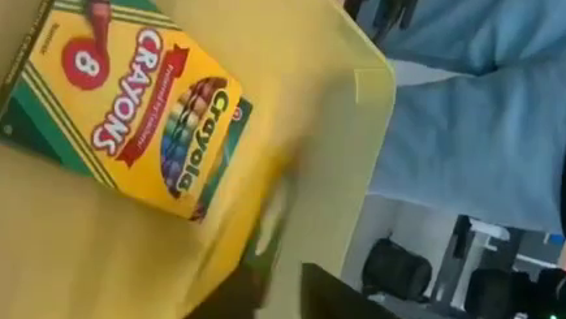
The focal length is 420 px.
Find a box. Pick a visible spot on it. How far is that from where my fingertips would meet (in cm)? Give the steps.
Where the fingertips would meet: pixel (281, 281), depth ~ 11.0 cm
Box: pixel (119, 103), depth ~ 16.5 cm
Forward = object depth - fingertip depth = 16.5 - 11.0 = 5.5 cm
Right of the fingertips ~ -5.8 cm
Down from the fingertips ~ -6.0 cm
Distance = sqrt(forward**2 + right**2 + down**2) = sqrt(5.5**2 + (-5.8)**2 + (-6.0)**2) = 10.0 cm
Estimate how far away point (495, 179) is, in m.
0.503
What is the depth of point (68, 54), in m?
0.148
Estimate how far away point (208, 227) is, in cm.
23.3
